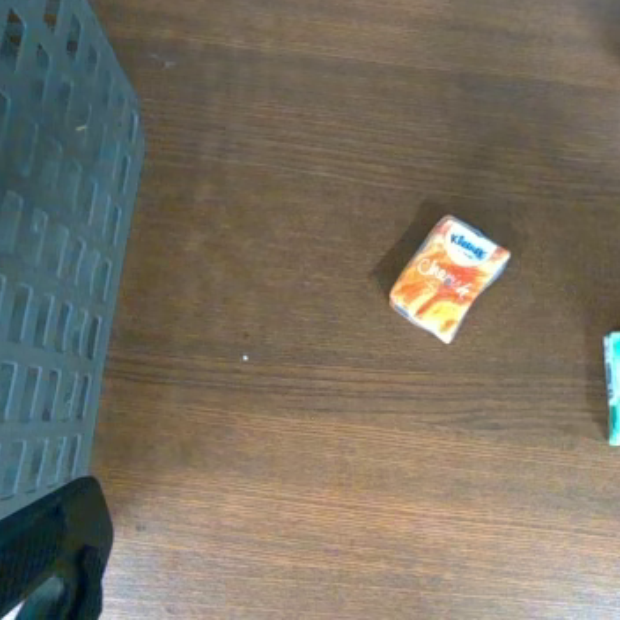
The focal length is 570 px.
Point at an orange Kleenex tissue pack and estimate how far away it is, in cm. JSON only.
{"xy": [458, 261], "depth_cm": 39.9}
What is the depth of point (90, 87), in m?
0.33
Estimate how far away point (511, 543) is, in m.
0.39
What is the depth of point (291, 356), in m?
0.41
